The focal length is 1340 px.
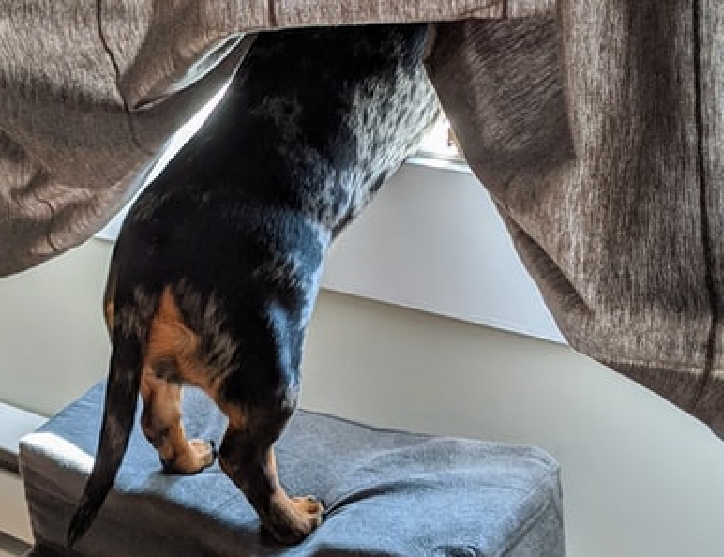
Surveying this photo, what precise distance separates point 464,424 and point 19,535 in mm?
673

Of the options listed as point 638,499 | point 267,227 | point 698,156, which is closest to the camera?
point 698,156

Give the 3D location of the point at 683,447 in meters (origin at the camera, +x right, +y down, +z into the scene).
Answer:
(0.27, 0.14, 1.11)

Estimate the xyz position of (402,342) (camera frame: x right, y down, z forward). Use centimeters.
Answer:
(4, 6, 127)

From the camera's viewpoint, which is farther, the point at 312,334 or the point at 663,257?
the point at 312,334

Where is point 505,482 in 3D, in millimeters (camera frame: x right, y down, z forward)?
(114, 163, 1065)

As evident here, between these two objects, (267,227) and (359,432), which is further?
(359,432)

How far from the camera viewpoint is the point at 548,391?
118cm

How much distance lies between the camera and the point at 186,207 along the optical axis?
38.5 inches

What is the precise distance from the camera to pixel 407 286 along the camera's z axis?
4.00 ft

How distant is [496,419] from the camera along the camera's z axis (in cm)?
123

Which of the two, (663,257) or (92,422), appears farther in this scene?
(92,422)

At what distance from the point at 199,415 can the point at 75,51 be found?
14.1 inches

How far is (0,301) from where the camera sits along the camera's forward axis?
5.35 ft

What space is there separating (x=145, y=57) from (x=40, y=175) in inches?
8.4

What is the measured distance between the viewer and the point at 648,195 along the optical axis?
78 centimetres

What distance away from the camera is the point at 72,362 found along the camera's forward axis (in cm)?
159

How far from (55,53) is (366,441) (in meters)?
0.43

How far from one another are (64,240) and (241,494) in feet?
0.88

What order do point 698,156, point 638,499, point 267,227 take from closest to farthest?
point 698,156, point 267,227, point 638,499

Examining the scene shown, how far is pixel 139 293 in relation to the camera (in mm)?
975

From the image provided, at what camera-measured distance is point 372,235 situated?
4.04ft

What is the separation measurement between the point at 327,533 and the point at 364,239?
31 centimetres
